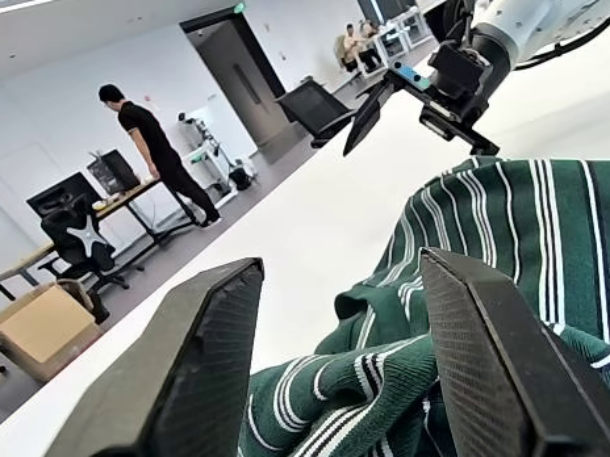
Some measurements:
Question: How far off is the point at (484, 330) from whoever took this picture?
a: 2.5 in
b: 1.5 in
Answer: a

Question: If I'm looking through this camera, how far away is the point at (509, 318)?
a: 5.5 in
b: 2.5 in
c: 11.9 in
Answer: b

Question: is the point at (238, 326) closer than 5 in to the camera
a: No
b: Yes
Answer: b

